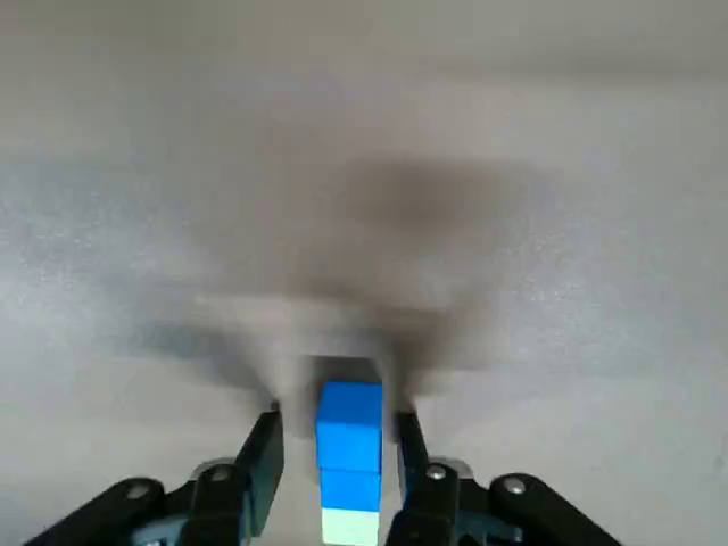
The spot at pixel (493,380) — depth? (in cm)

Close to 14.0 cm.

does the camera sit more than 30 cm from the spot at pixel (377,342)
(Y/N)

N

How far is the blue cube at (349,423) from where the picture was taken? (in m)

0.128 m from the camera.

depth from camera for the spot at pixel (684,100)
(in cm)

Roughly 10.4 cm from the viewpoint.

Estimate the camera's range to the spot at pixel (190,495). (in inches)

Maybe 4.2 in.

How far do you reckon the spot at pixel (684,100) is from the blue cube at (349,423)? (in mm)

It comes to 119 mm.

